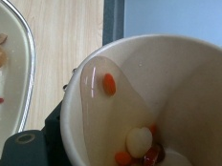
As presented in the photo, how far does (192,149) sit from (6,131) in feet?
0.448

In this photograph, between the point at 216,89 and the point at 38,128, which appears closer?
the point at 216,89

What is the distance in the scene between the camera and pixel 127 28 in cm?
174.4

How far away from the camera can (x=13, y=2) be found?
32.6 centimetres

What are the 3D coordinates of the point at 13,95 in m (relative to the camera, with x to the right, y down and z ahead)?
(-0.079, 0.010, 0.181)

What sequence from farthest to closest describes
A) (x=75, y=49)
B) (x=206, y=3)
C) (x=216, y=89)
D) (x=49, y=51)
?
(x=206, y=3) > (x=75, y=49) > (x=49, y=51) > (x=216, y=89)

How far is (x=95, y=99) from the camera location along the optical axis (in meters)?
0.090

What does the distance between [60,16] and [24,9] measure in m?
0.076

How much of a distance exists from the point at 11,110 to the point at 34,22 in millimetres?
218

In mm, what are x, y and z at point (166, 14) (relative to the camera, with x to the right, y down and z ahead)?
(433, -529, 1560)

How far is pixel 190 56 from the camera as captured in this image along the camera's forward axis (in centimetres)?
9.6

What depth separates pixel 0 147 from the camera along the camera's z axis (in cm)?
16.1

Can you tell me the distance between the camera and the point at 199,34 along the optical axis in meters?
1.395

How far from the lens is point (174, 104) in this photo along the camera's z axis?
121 mm

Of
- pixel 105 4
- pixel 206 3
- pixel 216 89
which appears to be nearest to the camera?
pixel 216 89

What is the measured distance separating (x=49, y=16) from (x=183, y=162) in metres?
0.339

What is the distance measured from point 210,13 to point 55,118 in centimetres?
156.2

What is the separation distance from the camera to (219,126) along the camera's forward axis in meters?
0.092

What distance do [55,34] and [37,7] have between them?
5.1 cm

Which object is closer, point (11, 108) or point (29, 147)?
point (29, 147)

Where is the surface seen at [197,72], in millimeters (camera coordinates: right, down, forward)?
(43, -5, 98)

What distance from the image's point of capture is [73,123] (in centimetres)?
7.3

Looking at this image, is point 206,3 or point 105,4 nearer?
point 206,3
